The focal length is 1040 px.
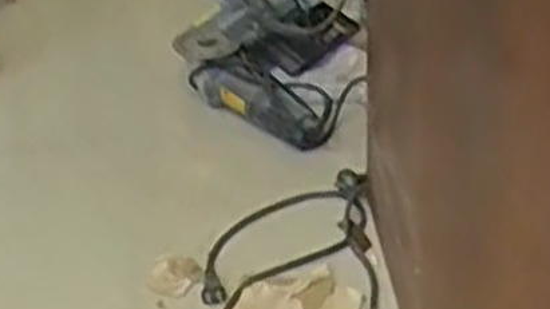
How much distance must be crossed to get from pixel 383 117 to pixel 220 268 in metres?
0.249

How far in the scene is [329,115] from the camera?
1.389m

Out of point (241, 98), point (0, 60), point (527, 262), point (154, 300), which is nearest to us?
point (527, 262)

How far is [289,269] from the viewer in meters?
1.173

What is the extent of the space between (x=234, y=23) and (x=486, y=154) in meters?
0.794

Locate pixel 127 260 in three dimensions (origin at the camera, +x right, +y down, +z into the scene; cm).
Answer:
(-24.6, 17.6, 173.0)

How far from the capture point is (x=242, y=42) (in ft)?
4.812

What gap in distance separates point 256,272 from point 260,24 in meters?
0.438

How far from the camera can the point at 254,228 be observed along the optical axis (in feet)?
4.071

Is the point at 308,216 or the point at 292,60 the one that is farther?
the point at 292,60

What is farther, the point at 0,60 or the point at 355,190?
the point at 0,60

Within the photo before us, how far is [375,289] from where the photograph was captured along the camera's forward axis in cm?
114.7

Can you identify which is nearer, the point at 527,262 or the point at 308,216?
the point at 527,262

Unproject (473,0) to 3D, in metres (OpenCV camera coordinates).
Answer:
(0.130, -0.101, 0.698)

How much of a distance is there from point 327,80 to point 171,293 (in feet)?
1.576

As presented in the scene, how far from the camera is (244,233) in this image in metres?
1.235

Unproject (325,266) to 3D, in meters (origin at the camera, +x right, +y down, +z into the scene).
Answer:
(0.057, 0.126, 1.174)

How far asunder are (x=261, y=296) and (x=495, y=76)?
1.731ft

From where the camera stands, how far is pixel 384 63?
1.066m

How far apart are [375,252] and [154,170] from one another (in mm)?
640

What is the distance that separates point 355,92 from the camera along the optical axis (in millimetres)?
1405

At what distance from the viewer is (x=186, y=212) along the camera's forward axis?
176.5cm

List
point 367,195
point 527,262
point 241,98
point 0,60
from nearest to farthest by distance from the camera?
point 527,262, point 367,195, point 241,98, point 0,60
